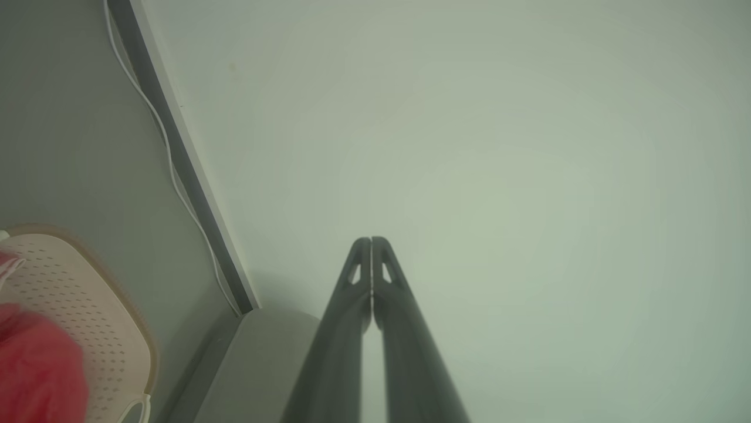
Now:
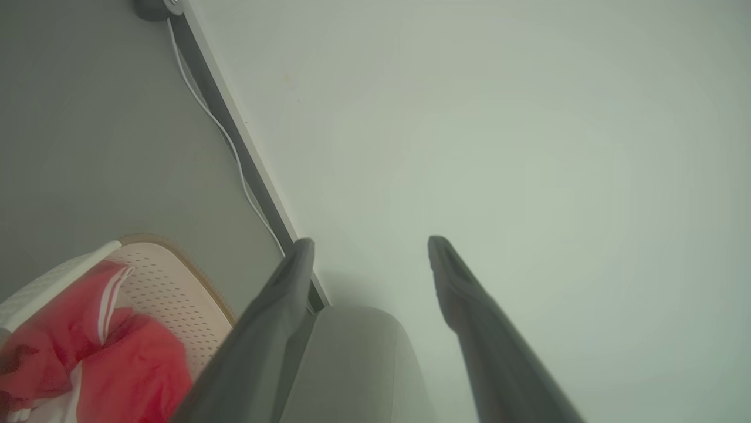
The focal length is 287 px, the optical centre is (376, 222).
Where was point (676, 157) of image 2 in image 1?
[582, 197]
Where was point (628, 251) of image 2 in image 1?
[537, 274]
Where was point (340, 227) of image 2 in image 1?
[276, 228]
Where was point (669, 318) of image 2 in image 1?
[567, 334]
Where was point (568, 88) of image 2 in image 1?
[500, 125]
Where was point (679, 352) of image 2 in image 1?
[573, 363]
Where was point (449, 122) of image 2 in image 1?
[393, 139]
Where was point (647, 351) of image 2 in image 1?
[547, 361]
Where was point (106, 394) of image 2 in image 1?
out of view
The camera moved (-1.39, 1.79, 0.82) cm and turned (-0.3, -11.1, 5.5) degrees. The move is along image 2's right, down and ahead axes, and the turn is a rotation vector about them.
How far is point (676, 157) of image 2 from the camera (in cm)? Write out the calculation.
Same point in image 1: (582, 197)
Lens distortion: too large to triangulate
Depth ≈ 56.7 cm
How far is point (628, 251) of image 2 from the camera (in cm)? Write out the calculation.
Same point in image 1: (537, 274)
Lens distortion: too large to triangulate
Depth ≈ 69.7 cm
